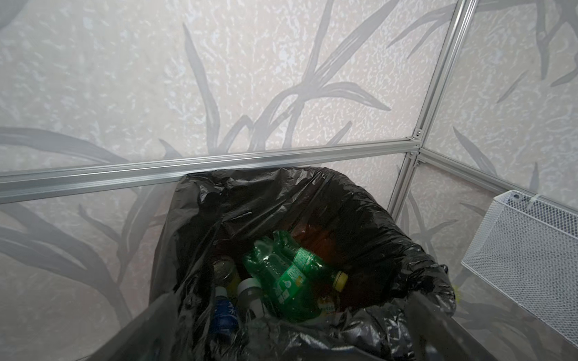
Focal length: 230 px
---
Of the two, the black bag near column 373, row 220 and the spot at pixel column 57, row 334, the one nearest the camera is the black bag near column 373, row 220.
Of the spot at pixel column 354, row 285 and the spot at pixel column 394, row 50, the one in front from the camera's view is the spot at pixel column 354, row 285.
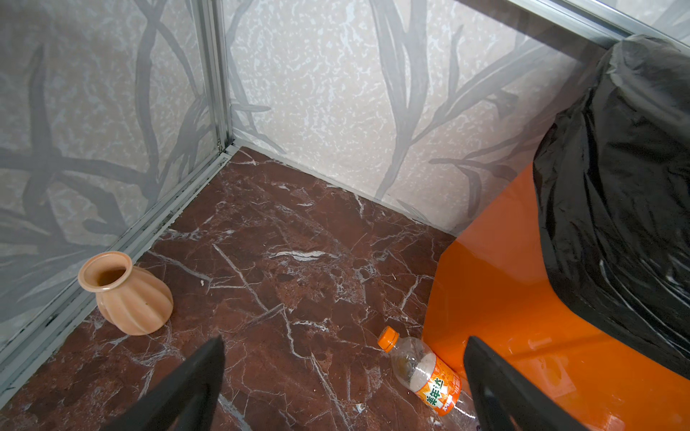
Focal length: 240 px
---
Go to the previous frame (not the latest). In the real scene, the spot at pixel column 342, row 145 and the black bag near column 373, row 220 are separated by 276 millimeters, point to point.
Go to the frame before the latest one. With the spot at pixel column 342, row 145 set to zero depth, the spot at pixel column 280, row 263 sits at -182 millimeters.
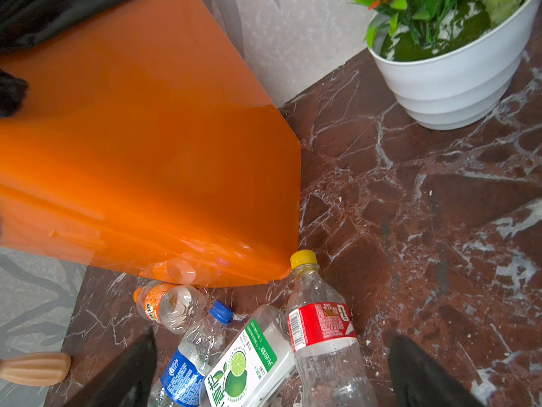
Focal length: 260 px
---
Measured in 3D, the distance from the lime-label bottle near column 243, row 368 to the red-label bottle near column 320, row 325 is 109 millimeters.
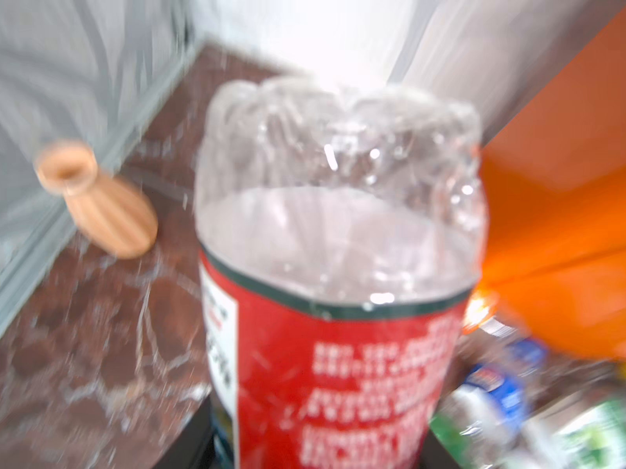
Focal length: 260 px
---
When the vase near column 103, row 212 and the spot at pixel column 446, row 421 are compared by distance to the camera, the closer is the vase near column 103, row 212.
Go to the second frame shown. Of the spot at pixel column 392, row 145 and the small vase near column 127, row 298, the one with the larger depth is the spot at pixel column 392, row 145.
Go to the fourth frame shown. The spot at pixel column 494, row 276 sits 311 millimeters from the camera.
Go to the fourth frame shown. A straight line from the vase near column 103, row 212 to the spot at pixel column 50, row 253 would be 136 millimeters long.
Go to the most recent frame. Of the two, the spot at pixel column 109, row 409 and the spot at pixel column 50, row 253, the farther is the spot at pixel column 50, row 253.
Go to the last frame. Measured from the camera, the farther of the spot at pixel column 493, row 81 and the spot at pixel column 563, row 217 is the spot at pixel column 493, row 81.
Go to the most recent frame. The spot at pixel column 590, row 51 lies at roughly 274 millimeters from the camera.
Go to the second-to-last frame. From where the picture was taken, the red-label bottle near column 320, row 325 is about 233 millimeters away.
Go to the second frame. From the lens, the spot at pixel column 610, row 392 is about 225 millimeters away.
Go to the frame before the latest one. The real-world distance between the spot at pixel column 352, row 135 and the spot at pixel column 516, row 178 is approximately 184 millimeters.
